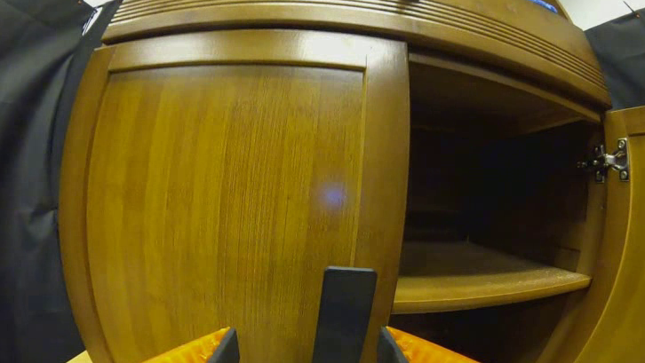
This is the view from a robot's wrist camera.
Looking through the camera, the spot at pixel (434, 158) is about 551 millimetres away.
Going straight from the spot at pixel (368, 301) to the spot at pixel (386, 137) covers 121 millimetres.
The straight-line distance between the spot at pixel (206, 343) and the spot at pixel (440, 6) is 333 millimetres.
A straight line from the spot at pixel (500, 98) to the spot at pixel (385, 134) would be 179 millimetres long.
The depth at the spot at pixel (440, 6) is 198 millimetres.
